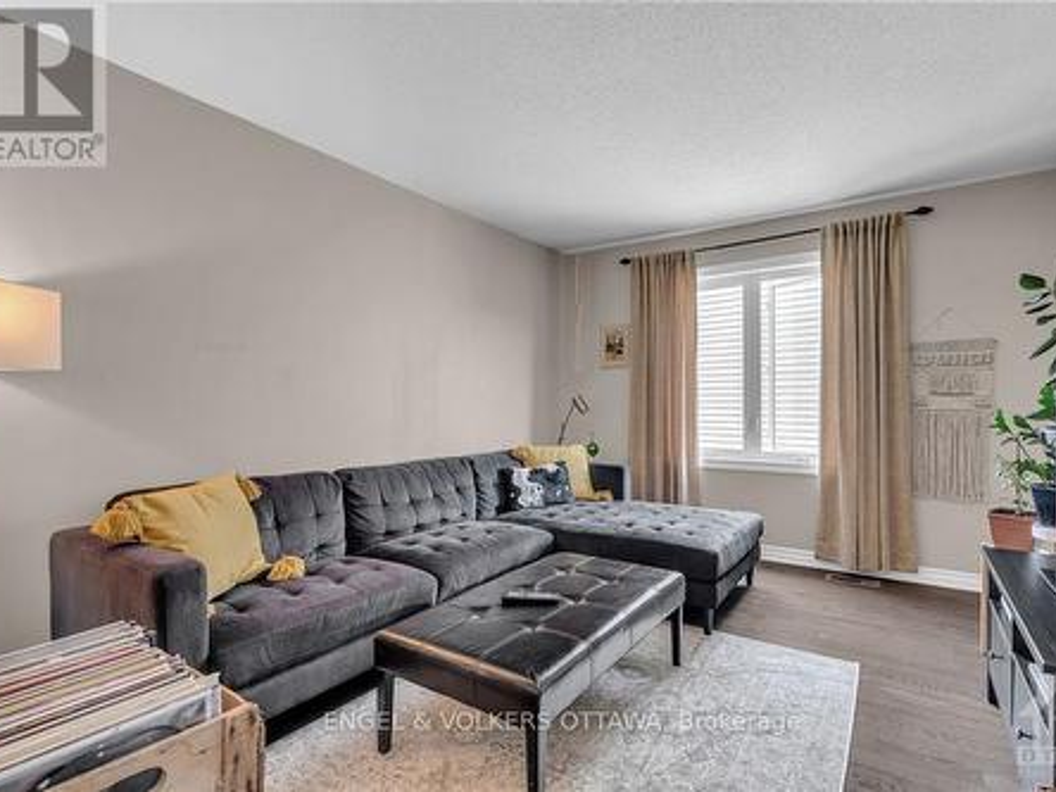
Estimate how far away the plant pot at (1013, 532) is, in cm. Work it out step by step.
Endpoints: (988, 529), (1033, 529)
Real size ≈ 21.7 cm
Apparent size = 1033 - 988 = 45 px
Focal length ≈ 580 px
Distance from the camera = focal length × real size / apparent size = 580 × 21.7 / 45 = 279.7 cm
